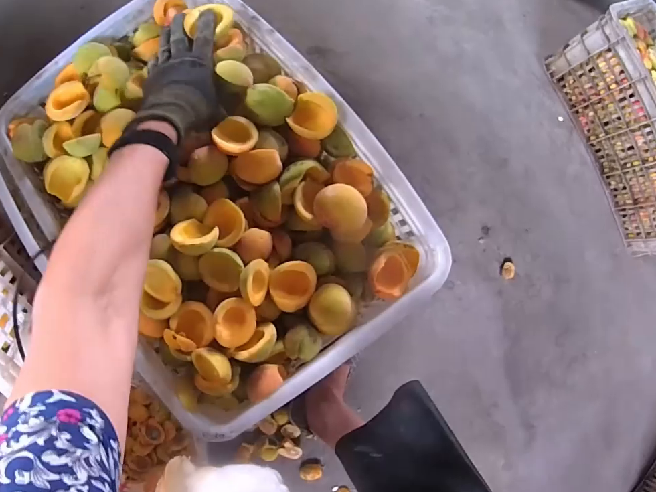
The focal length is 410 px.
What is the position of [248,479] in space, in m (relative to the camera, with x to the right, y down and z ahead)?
(-0.056, 0.182, 0.281)

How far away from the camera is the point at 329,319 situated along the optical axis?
0.44 metres

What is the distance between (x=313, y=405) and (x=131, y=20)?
64.0 cm

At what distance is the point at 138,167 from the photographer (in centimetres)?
31.4

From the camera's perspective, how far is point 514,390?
78.2cm

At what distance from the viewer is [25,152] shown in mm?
409

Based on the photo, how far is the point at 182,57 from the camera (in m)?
0.41

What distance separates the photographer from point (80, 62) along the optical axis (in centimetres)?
40.7

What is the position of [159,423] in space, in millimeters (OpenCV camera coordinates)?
(-260, 280, 568)

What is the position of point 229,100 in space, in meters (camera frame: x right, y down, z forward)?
(-0.111, -0.179, 0.469)

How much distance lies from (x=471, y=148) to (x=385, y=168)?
408mm

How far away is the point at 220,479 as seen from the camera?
277mm

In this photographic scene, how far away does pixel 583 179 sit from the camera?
0.81 meters

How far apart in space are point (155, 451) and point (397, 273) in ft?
1.53

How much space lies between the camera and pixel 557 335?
0.79 metres
